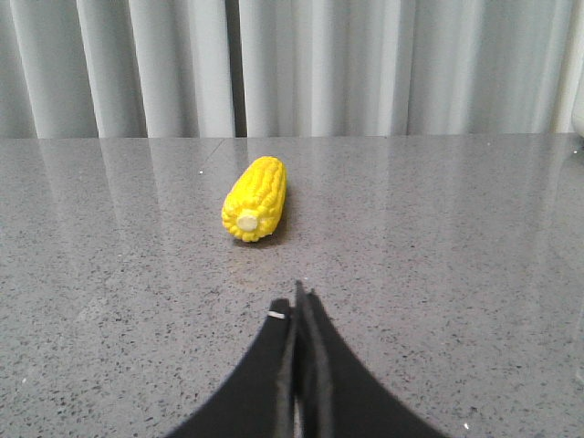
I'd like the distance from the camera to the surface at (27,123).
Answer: About 78.8 centimetres from the camera.
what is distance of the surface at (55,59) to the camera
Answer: Depth: 75.1 centimetres.
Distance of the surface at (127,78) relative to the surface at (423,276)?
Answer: About 64.0 centimetres, straight-line.
